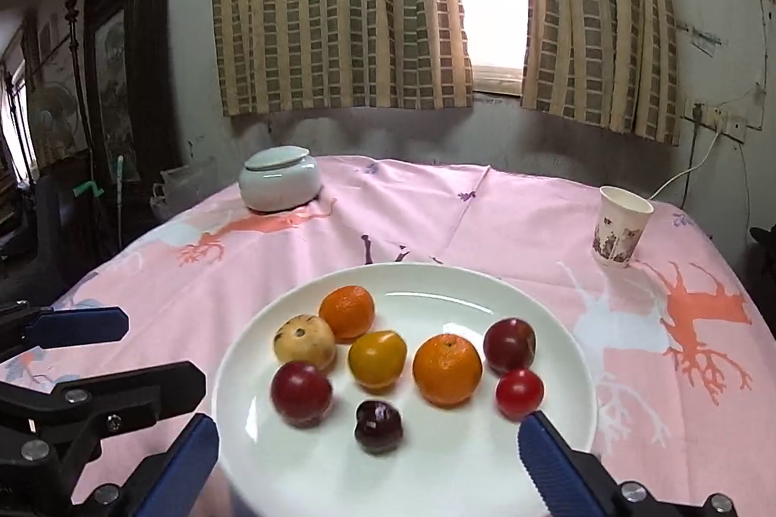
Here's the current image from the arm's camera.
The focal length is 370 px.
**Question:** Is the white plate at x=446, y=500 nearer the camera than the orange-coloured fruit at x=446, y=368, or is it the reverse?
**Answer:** white plate

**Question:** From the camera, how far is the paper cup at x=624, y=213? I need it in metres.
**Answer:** 0.320

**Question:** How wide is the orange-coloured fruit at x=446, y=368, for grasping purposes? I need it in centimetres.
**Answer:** 4.4

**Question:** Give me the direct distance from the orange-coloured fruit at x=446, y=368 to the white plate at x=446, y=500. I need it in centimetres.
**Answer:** 8.1

